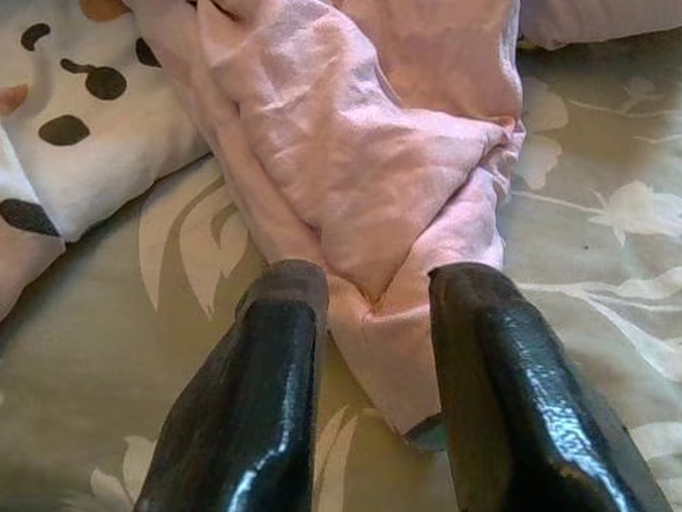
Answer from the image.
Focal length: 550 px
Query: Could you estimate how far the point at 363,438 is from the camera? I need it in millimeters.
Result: The camera is 207 millimeters from the point at 363,438.
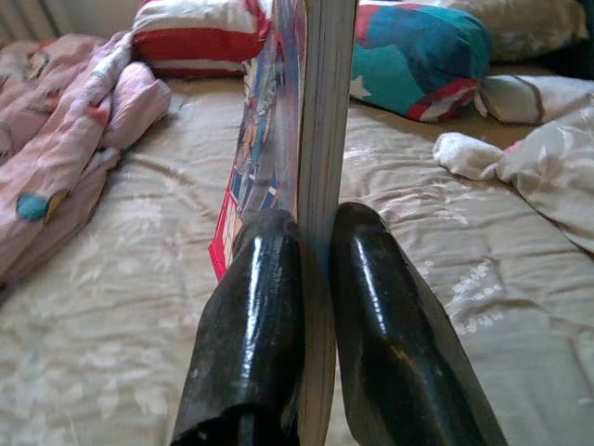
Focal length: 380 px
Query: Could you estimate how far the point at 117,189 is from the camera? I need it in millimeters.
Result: The camera is 639 millimeters from the point at 117,189.
